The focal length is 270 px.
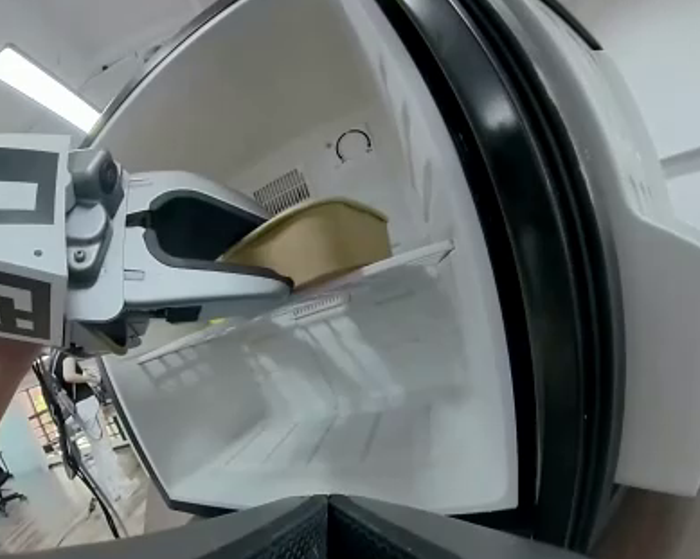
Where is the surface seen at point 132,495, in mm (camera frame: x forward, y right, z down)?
(1443, -1929, 1763)

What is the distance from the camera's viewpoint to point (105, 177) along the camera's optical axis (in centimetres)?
11.1

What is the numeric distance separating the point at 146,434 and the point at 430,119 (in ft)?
1.33

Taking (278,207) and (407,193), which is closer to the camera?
(407,193)

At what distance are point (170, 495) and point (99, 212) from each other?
341 millimetres

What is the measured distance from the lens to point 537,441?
4.42 inches

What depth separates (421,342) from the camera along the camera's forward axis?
1.147ft

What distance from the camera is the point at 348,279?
0.19 metres

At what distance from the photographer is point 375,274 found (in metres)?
0.20

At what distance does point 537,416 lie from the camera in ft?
0.37

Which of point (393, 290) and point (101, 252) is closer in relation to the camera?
point (101, 252)

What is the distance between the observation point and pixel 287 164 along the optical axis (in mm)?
399

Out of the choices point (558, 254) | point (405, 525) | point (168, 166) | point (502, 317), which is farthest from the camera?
point (168, 166)

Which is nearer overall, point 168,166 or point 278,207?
point 168,166

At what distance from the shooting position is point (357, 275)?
0.19 meters

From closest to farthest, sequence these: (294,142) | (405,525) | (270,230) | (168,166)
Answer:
(405,525)
(270,230)
(168,166)
(294,142)

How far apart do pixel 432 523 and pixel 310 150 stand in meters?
0.43

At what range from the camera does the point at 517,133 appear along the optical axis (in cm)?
9.8

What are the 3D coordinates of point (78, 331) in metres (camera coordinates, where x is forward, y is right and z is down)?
(0.097, -0.134, 0.017)

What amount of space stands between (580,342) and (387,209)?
295 mm

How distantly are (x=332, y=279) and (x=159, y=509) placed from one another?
1.509 ft

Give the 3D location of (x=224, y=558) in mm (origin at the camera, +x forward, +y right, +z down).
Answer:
(36, -28, 61)

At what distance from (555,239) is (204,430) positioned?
42.9 centimetres
